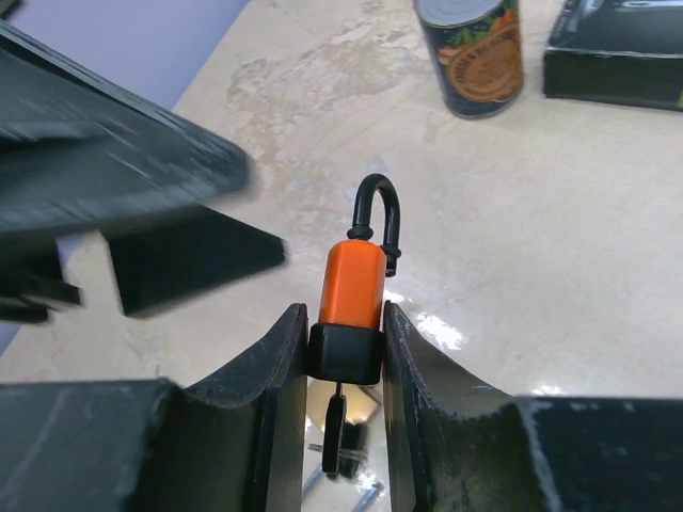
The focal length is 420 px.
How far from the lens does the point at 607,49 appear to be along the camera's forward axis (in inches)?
11.76

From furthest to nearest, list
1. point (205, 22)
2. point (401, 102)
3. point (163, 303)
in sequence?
1. point (205, 22)
2. point (401, 102)
3. point (163, 303)

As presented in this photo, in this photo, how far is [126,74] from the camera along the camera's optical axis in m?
0.547

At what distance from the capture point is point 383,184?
172 millimetres

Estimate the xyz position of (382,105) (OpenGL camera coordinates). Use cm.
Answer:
(3.4, 16.3, -43.3)

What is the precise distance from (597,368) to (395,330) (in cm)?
23.2

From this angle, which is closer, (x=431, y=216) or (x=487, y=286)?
(x=487, y=286)

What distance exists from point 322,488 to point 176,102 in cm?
54.5

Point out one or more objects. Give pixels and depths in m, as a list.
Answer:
- padlock [353,283]: 0.138 m
- black-headed key [334,432]: 0.133 m

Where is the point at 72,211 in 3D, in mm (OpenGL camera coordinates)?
(-63, 11, -94)

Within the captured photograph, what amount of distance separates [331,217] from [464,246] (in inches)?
5.25

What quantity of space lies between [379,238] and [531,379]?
0.555 feet

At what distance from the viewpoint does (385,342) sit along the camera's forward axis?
4.73 inches

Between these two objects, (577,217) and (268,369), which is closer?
(268,369)

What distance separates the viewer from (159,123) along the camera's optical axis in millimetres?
102

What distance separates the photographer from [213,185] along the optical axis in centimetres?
10.1

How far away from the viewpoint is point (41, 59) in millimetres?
99

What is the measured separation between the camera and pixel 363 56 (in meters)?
0.469
